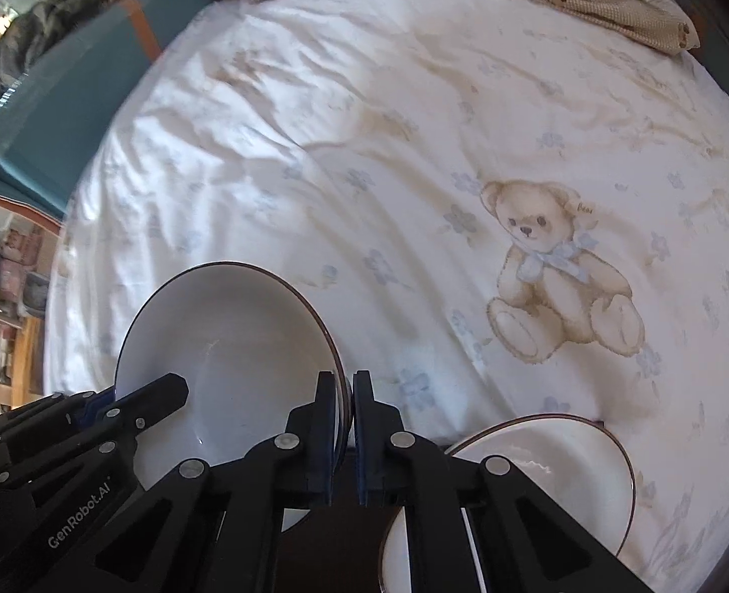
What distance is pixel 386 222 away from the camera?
7.64 inches

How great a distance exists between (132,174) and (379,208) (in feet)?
0.95

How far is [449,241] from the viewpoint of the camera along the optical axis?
0.600ft

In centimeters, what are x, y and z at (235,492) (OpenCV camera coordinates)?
(-2.9, 4.5, 5.6)

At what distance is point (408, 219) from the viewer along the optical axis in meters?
0.19

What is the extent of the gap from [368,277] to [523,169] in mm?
137

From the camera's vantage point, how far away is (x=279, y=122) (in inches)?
9.49

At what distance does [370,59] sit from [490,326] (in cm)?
28.1

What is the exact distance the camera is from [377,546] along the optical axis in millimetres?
133

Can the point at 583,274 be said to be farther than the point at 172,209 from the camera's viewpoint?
No

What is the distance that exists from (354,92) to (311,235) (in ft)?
0.50

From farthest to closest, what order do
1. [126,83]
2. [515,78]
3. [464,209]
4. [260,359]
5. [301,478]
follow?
[126,83] > [515,78] > [464,209] > [260,359] > [301,478]

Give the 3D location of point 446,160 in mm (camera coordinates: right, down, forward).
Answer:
(59, -97, 200)

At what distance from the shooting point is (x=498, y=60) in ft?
0.73

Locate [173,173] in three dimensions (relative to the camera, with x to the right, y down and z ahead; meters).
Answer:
(-0.185, -0.123, 0.243)

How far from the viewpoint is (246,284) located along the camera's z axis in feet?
0.39

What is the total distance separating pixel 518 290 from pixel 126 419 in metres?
0.21

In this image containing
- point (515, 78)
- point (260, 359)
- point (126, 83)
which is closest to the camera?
point (260, 359)

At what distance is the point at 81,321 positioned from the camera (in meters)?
0.21

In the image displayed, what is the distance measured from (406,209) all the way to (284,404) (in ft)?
0.45

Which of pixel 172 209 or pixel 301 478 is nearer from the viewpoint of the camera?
pixel 301 478

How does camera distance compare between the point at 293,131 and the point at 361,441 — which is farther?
the point at 293,131

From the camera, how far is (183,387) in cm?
13.4
